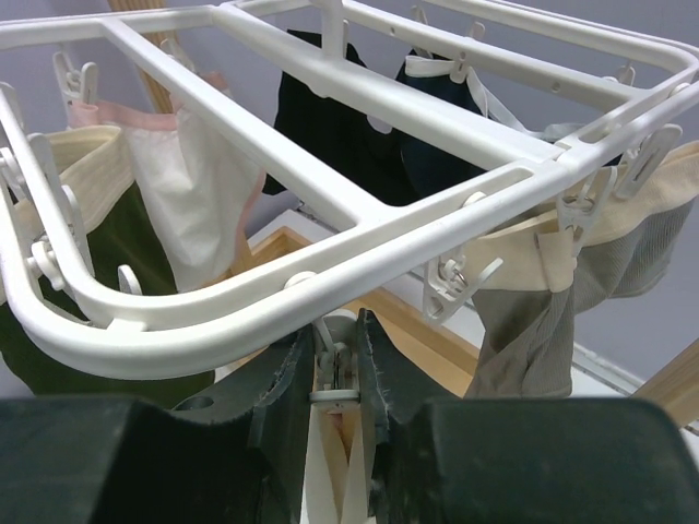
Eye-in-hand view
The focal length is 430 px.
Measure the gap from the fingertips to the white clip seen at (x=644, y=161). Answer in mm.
212
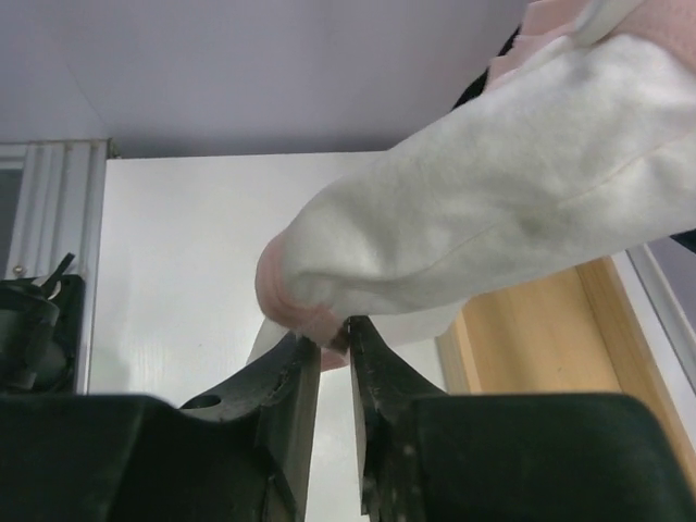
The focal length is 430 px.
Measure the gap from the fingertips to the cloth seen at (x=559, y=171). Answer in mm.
83
